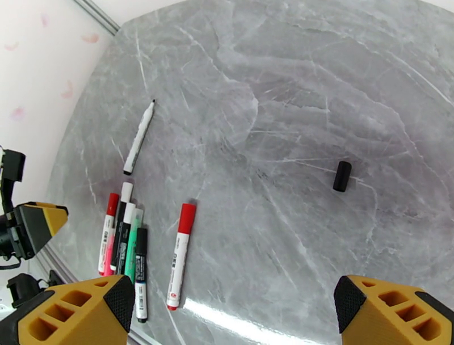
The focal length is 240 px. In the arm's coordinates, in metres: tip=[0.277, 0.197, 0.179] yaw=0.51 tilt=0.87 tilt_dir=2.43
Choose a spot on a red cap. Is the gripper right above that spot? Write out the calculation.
Red cap: pixel (188, 210)
Where the gripper would land: (296, 266)
Gap right in the image ≈ -0.129 m
Gap up in the image ≈ 0.071 m
Image right, in the arm's axes = (cos(yaw), sin(yaw)) = (cos(0.51), sin(0.51)) = (0.873, 0.488)
Image up, in the arm's axes = (-sin(yaw), cos(yaw)) = (-0.488, 0.873)
Move = gap right × image right + gap up × image up = -0.129 × (0.873, 0.488) + 0.071 × (-0.488, 0.873) = (-0.147, -0.001) m
Goal = tip + move = (0.277, 0.197) + (-0.147, -0.001) = (0.130, 0.196) m
Length of the move = √((-0.147)² + (-0.001)²) = 0.147 m
Lined up (within 0.02 m)? 0.147 ≥ 0.02, so no
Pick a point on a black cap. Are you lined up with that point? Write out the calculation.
Black cap: pixel (142, 241)
Where the gripper would land: (296, 266)
Gap right in the image ≈ -0.210 m
Gap up in the image ≈ 0.029 m
Image right, in the arm's axes = (cos(yaw), sin(yaw)) = (cos(0.51), sin(0.51)) = (0.873, 0.488)
Image up, in the arm's axes = (-sin(yaw), cos(yaw)) = (-0.488, 0.873)
Move = gap right × image right + gap up × image up = -0.210 × (0.873, 0.488) + 0.029 × (-0.488, 0.873) = (-0.197, -0.077) m
Goal = tip + move = (0.277, 0.197) + (-0.197, -0.077) = (0.080, 0.120) m
Length of the move = √((-0.197)² + (-0.077)²) = 0.212 m
Lined up (within 0.02 m)? 0.212 ≥ 0.02, so no
